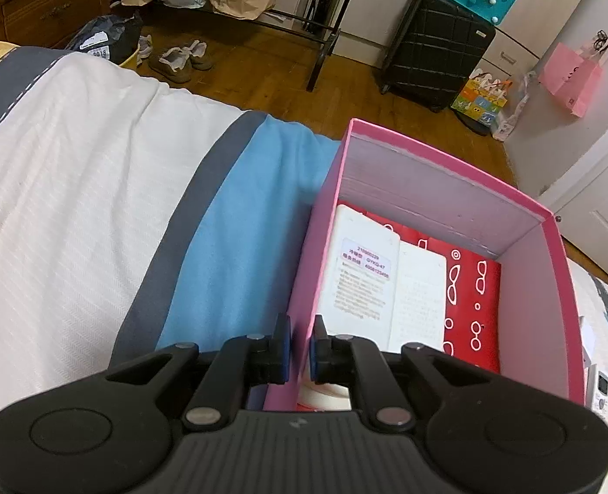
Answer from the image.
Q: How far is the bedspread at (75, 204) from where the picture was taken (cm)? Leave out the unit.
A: 23.1
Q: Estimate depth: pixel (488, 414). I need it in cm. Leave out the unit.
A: 5.5
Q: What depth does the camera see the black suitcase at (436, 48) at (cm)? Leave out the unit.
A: 107.3
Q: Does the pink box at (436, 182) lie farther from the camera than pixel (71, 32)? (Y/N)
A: N
